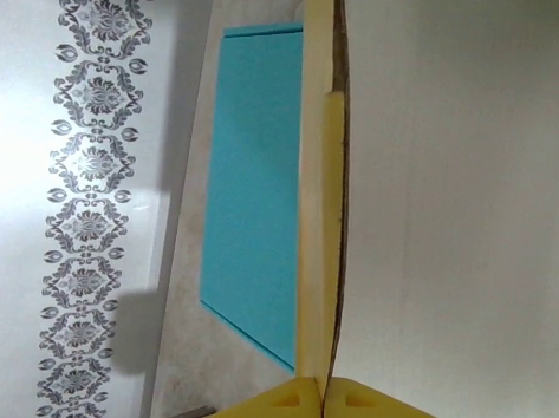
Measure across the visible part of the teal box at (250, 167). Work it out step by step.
Physical span ≈ 19.9 cm
Endpoints: (247, 338), (254, 27)
Apparent span = √((254 - 247)² + (338 - 27)²) = 311 px
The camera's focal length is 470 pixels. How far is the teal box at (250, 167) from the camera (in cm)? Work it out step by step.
Depth = focal length · physical span / apparent span = 470 · 19.9 / 311 = 30.1 cm
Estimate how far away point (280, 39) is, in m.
0.27
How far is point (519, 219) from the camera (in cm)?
17.8
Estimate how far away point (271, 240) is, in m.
0.28
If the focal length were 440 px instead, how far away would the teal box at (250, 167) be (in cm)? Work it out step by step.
Depth = focal length · physical span / apparent span = 440 · 19.9 / 311 = 28.2 cm
